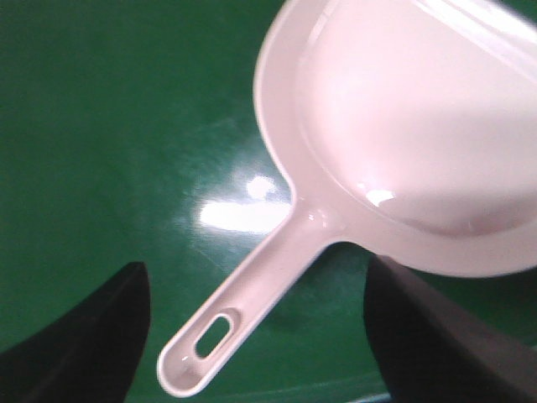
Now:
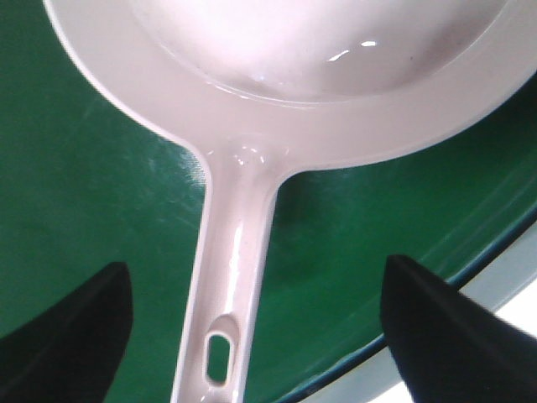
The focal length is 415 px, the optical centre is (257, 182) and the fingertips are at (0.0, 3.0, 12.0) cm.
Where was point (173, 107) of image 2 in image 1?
[291, 158]
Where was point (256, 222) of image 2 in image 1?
[299, 258]
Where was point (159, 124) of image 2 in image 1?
[282, 161]
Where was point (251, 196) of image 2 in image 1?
[304, 240]
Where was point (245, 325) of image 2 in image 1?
[248, 326]
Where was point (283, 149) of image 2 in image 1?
[342, 224]
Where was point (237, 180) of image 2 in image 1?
[302, 225]
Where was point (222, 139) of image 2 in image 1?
[312, 197]
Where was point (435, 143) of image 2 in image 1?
[442, 274]
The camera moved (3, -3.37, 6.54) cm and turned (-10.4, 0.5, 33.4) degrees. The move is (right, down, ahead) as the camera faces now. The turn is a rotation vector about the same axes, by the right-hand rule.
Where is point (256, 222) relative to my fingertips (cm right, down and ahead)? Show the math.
Match in image 1: (299, 258)
Lens distortion: small
Without the rotation = (299, 258) rotated by (10.4, -0.5, -33.4) degrees = (308, 152)
Disparity in y = 152 - 222 = -70 px
Pixels from centre = 152 - 182 = -30 px
Depth = (focal length · move down - pixels from centre · move ahead) / disparity = (415 · (-3.37) - (-30) · 6.54) / (-70) = (-1398.55 - (-196.2)) / (-70) = -1202.35 / (-70) = 17.2 cm
Right of the camera = (x - centre x) · depth / focal length = (256 - 257) · 17.2 / 415 = 0.0 cm
Down from the camera = (y - centre y) · depth / focal length = (222 - 182) · 17.2 / 415 = 1.7 cm
Offset = (right, down, depth) - fingertips = (0.0, 1.7, 17.2) - (0.0, 3.0, 12.0) = (0.0, -1.3, 5.2) cm
Would the fingertips close on that exact spot? no
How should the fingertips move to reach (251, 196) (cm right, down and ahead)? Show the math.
Match in image 1: (304, 240)
Lens distortion: small
Without the rotation = (304, 240) rotated by (10.4, -0.5, -33.4) degrees = (303, 134)
Disparity in y = 134 - 196 = -62 px
Pixels from centre = 134 - 182 = -48 px
Depth = (focal length · move down - pixels from centre · move ahead) / disparity = (415 · (-3.37) - (-48) · 6.54) / (-62) = (-1398.55 - (-313.92)) / (-62) = -1084.63 / (-62) = 17.5 cm
Right of the camera = (x - centre x) · depth / focal length = (251 - 257) · 17.5 / 415 = -0.3 cm
Down from the camera = (y - centre y) · depth / focal length = (196 - 182) · 17.5 / 415 = 0.6 cm
Offset = (right, down, depth) - fingertips = (-0.3, 0.6, 17.5) - (0.0, 3.0, 12.0) = (-0.3, -2.4, 5.5) cm
Would the fingertips close on that exact spot? no
